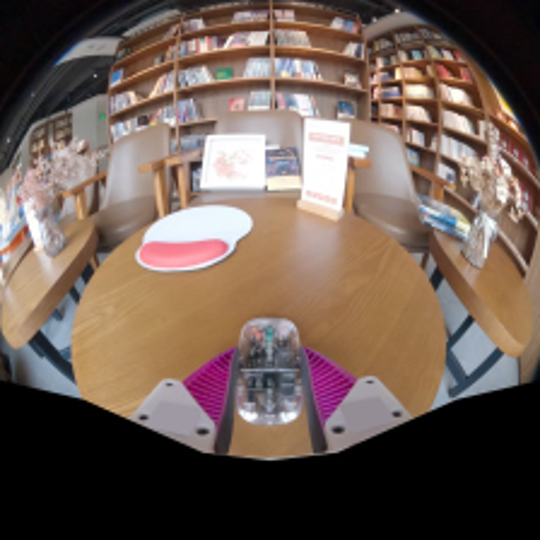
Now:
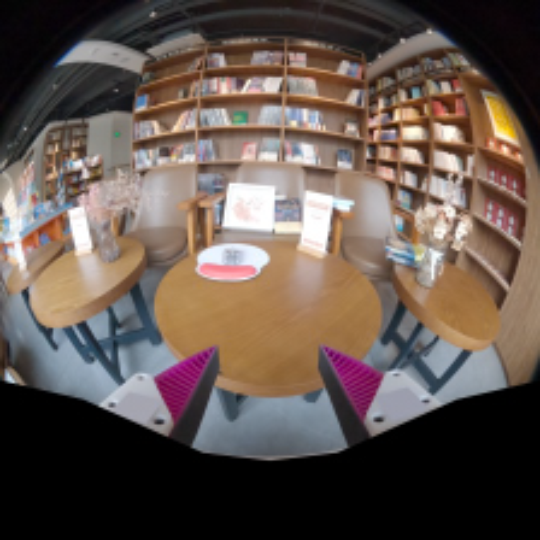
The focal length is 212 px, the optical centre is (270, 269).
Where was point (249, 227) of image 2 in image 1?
[234, 186]
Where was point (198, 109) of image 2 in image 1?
[176, 71]
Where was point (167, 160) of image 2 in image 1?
[145, 127]
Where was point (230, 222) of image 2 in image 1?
[210, 182]
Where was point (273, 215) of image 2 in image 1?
[264, 169]
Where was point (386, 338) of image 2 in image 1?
hidden
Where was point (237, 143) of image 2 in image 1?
[222, 100]
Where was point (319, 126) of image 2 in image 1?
[314, 76]
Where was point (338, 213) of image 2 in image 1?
[351, 160]
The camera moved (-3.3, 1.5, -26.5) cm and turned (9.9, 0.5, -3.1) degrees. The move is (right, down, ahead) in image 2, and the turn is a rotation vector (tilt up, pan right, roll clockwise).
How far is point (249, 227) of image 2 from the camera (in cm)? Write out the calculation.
In image 1: (234, 186)
Lens distortion: too large to triangulate
Depth by eye ≈ 122.3 cm
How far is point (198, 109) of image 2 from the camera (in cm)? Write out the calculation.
In image 1: (176, 71)
Lens distortion: too large to triangulate
Depth by eye ≈ 160.2 cm
